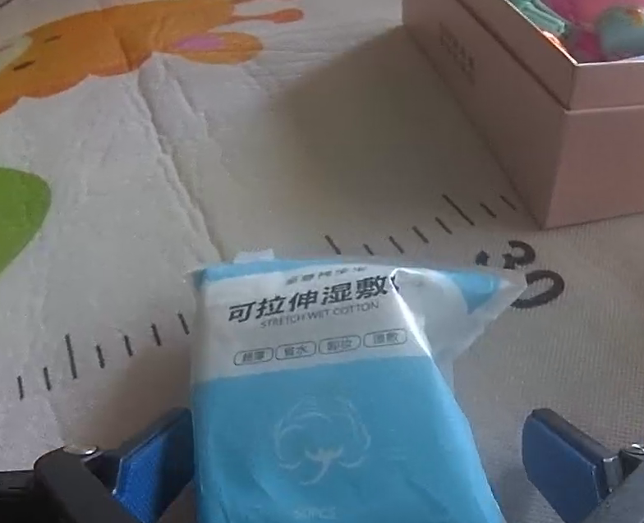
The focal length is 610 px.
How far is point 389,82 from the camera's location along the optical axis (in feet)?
1.01

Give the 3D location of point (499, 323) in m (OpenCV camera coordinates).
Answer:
(0.057, 0.020, 0.192)

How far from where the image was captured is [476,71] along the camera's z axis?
25.1cm

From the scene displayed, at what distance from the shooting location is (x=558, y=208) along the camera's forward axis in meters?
0.21

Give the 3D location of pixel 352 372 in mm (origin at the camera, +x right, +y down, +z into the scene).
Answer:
(6, 22, 119)

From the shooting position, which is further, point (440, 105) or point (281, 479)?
point (440, 105)

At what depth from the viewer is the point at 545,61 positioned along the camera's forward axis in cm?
19.2

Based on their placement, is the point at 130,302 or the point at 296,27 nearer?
the point at 130,302

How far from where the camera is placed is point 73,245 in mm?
235

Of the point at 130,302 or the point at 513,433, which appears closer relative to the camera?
the point at 513,433

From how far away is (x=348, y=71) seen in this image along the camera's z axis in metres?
0.32

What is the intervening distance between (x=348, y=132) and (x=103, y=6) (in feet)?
1.07

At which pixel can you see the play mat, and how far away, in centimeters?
[110, 185], 26.1 centimeters

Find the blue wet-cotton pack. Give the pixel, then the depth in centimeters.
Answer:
(338,423), 11.2 centimeters

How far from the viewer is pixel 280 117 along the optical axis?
287 mm

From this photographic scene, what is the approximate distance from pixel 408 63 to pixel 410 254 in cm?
14.9

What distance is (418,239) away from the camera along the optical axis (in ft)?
0.73

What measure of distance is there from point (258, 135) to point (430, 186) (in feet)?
0.28

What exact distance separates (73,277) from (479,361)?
150 mm
